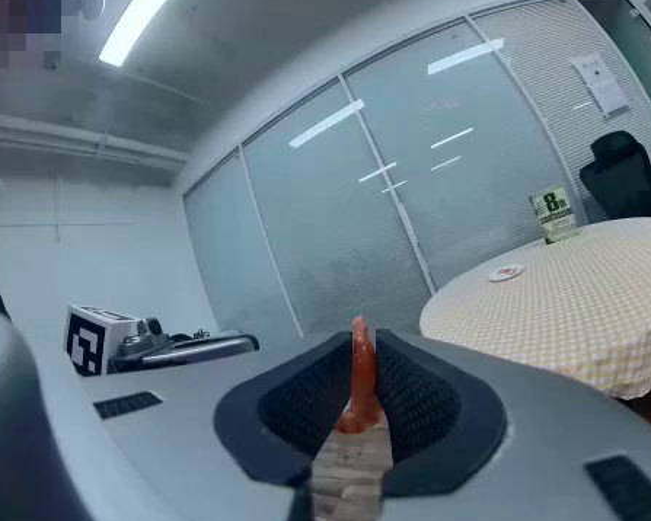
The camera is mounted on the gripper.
Input: Give the depth of the plate at pixel [507, 274] relative to the camera.
A: 0.44 m
B: 0.27 m
C: 0.71 m
D: 0.17 m
Output: C
Input: distance camera the orange shrimp at pixel [358, 376]
A: 0.06 m
B: 0.11 m
Output: B
Input: Please report the distance between the lens and pixel [450, 216].
A: 2.39 m
B: 1.18 m
Output: B
Input: Compute the depth of pixel [356, 198] in camera coordinates.
A: 3.13 m
B: 1.44 m
C: 2.12 m
Output: B
Input: Work out which of pixel [488, 345] and pixel [360, 76] is closer to the camera.
A: pixel [360, 76]
B: pixel [488, 345]
Output: B
